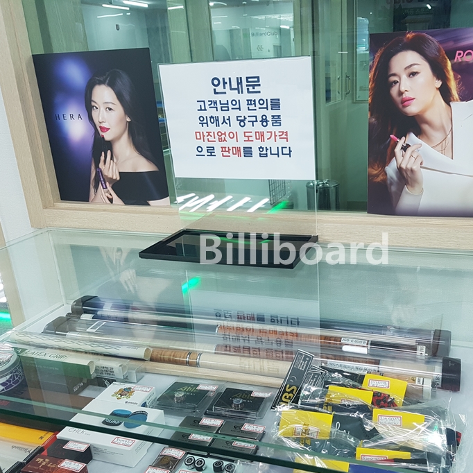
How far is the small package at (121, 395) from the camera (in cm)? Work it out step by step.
Edge pixels: (102, 391), (154, 398)
True size ≈ 8.2 cm
Size in pixels = √((154 − 102)² + (398 − 391)²) = 52 px
Focal length ≈ 500 px
Depth = focal length × true size ÷ size in pixels = 500 × 8.2 ÷ 52 = 78.8 cm
